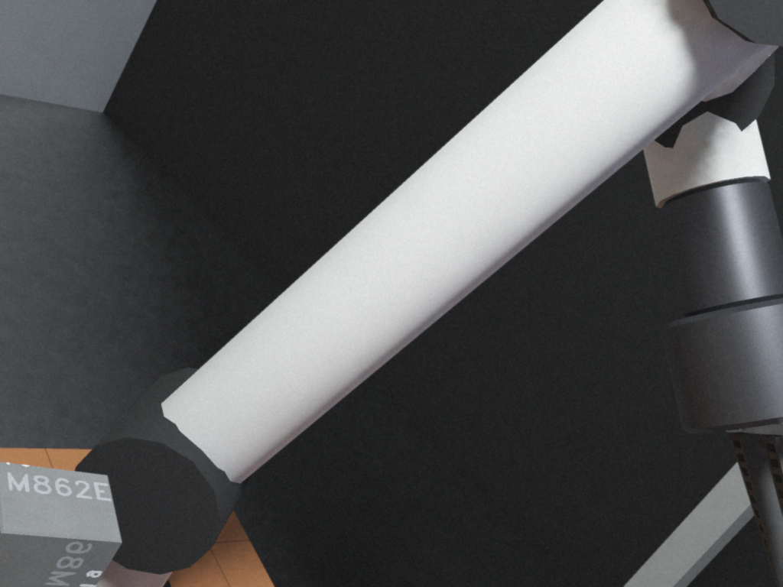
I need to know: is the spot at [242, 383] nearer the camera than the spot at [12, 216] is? yes
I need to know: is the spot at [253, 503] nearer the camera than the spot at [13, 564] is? no
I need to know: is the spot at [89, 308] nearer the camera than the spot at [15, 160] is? yes
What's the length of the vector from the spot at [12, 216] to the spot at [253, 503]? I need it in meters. around 1.19 meters
